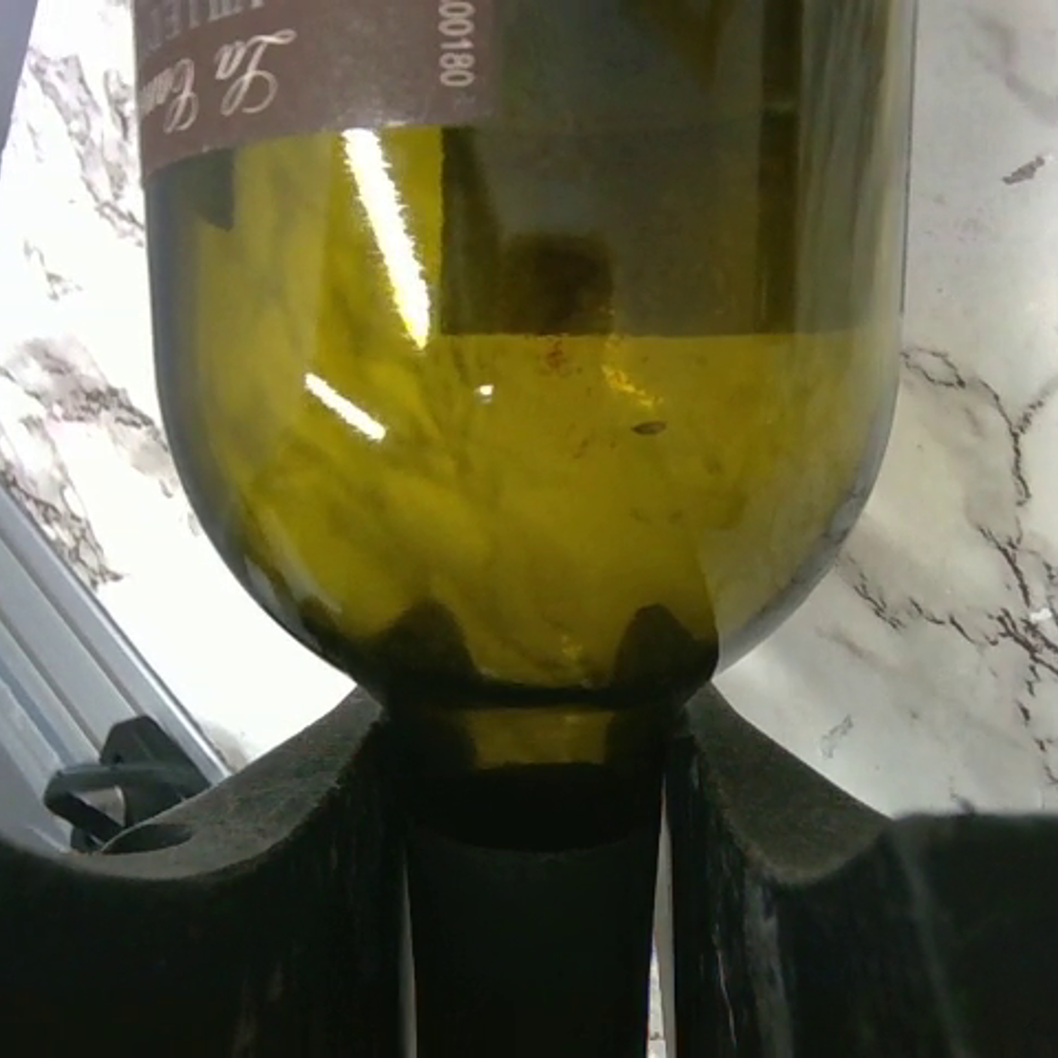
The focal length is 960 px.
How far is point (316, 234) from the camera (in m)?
0.08
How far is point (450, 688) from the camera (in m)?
0.10
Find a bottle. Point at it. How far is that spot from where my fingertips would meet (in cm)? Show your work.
Where the fingertips would meet: pixel (551, 656), depth ≈ 14.9 cm
Bottle: pixel (523, 214), depth ≈ 7.9 cm
Forward = object depth − fingertip depth = 7.9 − 14.9 = -7.0 cm
Right of the fingertips ≈ 0.0 cm
Down from the fingertips ≈ -4.5 cm
Straight-line distance = √(forward² + right² + down²) = √((-7.0)² + 0.0² + (-4.5)²) = 8.3 cm
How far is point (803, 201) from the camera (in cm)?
8.6
